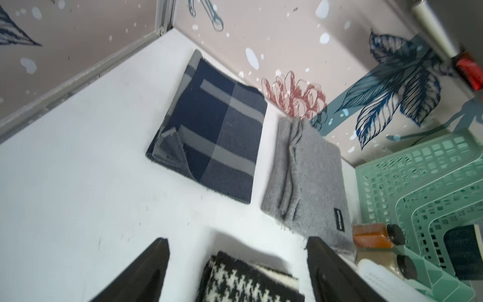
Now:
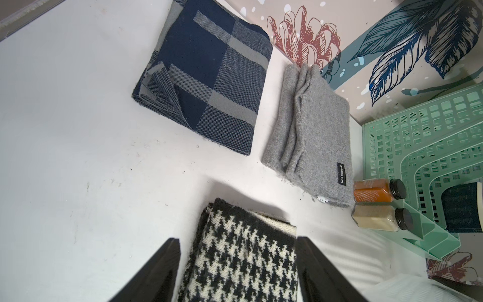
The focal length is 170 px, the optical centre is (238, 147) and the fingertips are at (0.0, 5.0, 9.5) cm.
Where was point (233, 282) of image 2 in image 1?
out of view
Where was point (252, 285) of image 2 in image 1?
out of view
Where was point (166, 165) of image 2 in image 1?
[172, 217]
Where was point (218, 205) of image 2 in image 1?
[220, 259]
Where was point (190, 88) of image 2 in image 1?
[196, 145]
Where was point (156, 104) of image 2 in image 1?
[166, 160]
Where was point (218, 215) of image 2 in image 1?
[221, 269]
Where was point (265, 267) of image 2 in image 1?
out of view
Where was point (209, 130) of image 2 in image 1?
[212, 182]
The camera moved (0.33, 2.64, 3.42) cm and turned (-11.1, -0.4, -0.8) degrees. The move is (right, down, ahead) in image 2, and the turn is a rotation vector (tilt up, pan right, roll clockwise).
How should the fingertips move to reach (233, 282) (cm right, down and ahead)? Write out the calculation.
Match in image 1: out of view, so can't triangulate
Depth ≈ 22.5 cm
Right of the camera ≈ -0.7 cm
Down from the camera ≈ 16.8 cm
Offset = (right, down, depth) - fingertips = (-0.7, 16.8, 22.5) - (0.0, 5.0, 9.5) = (-0.7, 11.8, 13.0) cm
If I closed now, would that point be between the fingertips? no
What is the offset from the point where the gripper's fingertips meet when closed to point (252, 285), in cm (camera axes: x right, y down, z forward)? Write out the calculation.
Match in image 1: out of view, so can't triangulate
Depth ≈ 23.7 cm
Right of the camera ≈ 1.9 cm
Down from the camera ≈ 18.0 cm
Offset = (right, down, depth) - fingertips = (1.9, 18.0, 23.7) - (0.0, 5.0, 9.5) = (1.9, 13.0, 14.2) cm
If I closed now, would that point be between the fingertips? no
